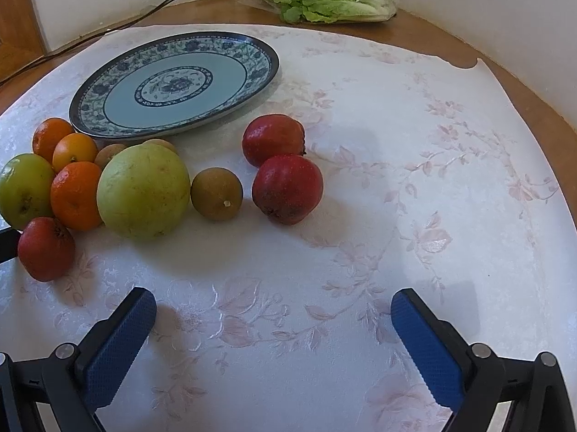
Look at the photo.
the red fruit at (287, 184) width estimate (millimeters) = 29
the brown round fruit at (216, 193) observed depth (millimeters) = 125
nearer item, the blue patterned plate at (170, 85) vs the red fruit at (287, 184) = red fruit
